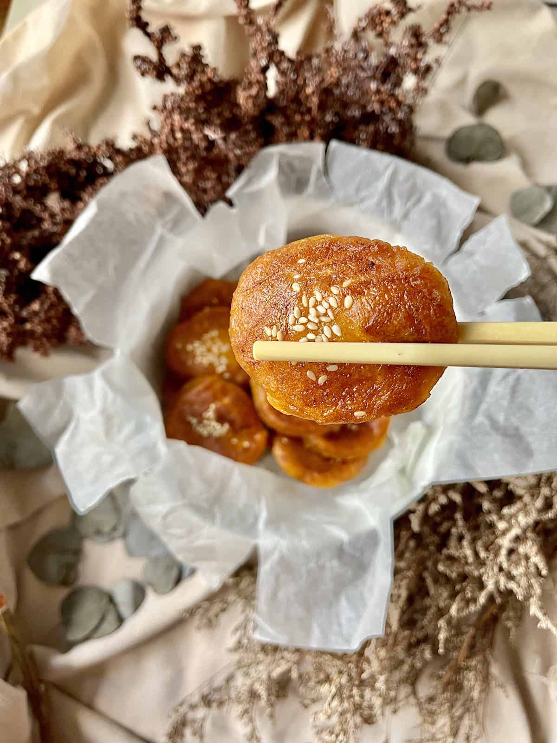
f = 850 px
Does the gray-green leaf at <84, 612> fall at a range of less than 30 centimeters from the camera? No.
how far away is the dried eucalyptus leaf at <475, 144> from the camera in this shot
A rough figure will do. 56 centimeters, roughly.
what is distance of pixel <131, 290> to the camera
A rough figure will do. That's 53 centimeters.
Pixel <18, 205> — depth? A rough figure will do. Close to 51 centimeters.
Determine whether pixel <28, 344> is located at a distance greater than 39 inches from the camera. No.
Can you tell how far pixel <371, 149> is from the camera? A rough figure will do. 54 centimeters or so.
